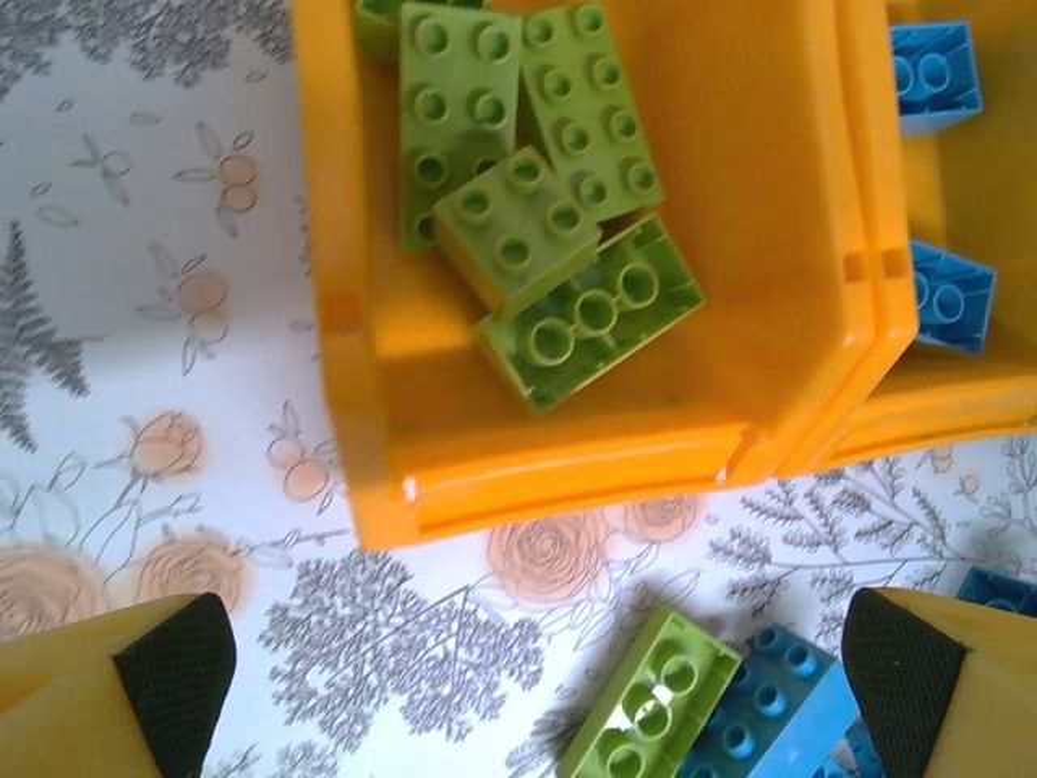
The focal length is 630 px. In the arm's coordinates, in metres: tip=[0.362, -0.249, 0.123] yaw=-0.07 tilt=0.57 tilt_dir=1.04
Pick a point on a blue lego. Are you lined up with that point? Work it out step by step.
Blue lego: at (934, 55)
Spot straight below the gripper: (458, 536)
Gap right in the picture ~ 0.166 m
Gap up in the picture ~ 0.154 m
Picture right, in the arm's axes = (cos(yaw), sin(yaw)) = (cos(-0.07), sin(-0.07)) = (0.998, -0.070)
Picture up, in the arm's axes = (-sin(yaw), cos(yaw)) = (0.070, 0.998)
Move = gap right * picture right + gap up * picture up = 0.166 * (0.998, -0.070) + 0.154 * (0.070, 0.998) = (0.176, 0.142) m
New position = tip + move = (0.362, -0.249) + (0.176, 0.142) = (0.538, -0.107) m
Distance to move = sqrt(0.176**2 + 0.142**2) = 0.226 m
Lined up (within 0.02 m)? 0.226 >= 0.02, so no
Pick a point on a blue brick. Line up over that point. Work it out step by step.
Blue brick: at (951, 284)
Spot straight below the gripper: (458, 536)
Gap right in the picture ~ 0.174 m
Gap up in the picture ~ 0.075 m
Picture right, in the arm's axes = (cos(yaw), sin(yaw)) = (cos(-0.07), sin(-0.07)) = (0.998, -0.070)
Picture up, in the arm's axes = (-sin(yaw), cos(yaw)) = (0.070, 0.998)
Move = gap right * picture right + gap up * picture up = 0.174 * (0.998, -0.070) + 0.075 * (0.070, 0.998) = (0.179, 0.063) m
New position = tip + move = (0.362, -0.249) + (0.179, 0.063) = (0.541, -0.186) m
Distance to move = sqrt(0.179**2 + 0.063**2) = 0.190 m
Lined up before the move (within 0.02 m)? 0.190 >= 0.02, so no
